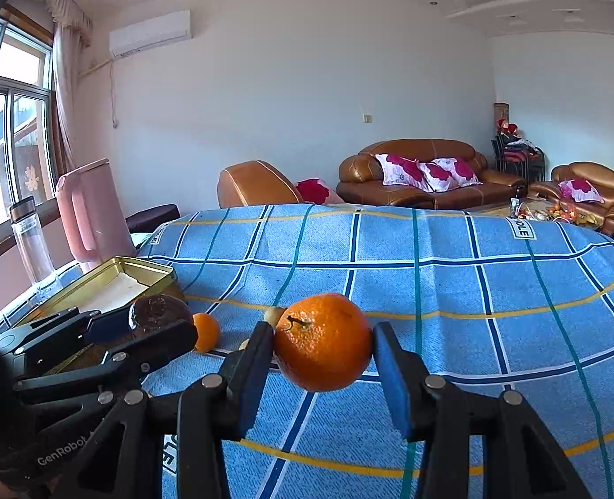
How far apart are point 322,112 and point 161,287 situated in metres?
2.648

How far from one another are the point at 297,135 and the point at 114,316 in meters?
2.640

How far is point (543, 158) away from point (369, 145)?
8.631 ft

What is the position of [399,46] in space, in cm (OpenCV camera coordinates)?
(105.6, -242.5, 242.5)

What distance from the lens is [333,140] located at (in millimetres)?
2625

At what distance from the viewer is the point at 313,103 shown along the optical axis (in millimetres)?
2430

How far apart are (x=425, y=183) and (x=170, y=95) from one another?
2466 millimetres

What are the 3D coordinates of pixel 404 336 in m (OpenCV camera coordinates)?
(0.087, 0.078, 0.225)

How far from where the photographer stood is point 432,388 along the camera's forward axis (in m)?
0.069

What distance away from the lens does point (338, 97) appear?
2474mm

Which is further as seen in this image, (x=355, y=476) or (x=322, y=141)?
(x=322, y=141)

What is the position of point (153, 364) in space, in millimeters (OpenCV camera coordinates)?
(-74, 53, 106)

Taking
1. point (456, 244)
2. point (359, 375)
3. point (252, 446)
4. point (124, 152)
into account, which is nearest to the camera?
point (359, 375)

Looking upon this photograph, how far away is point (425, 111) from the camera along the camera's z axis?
280.1cm

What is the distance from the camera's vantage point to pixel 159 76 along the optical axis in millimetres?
1849

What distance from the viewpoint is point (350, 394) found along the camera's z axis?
0.587ft

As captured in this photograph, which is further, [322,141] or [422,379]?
[322,141]

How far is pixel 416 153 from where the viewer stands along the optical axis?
8.606ft

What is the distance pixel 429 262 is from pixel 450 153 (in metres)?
3.097

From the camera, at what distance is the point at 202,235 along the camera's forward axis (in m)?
0.443

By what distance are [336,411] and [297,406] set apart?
0.094ft

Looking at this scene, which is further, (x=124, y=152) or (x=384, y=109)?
(x=384, y=109)

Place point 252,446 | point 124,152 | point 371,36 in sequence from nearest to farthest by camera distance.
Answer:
point 252,446, point 124,152, point 371,36
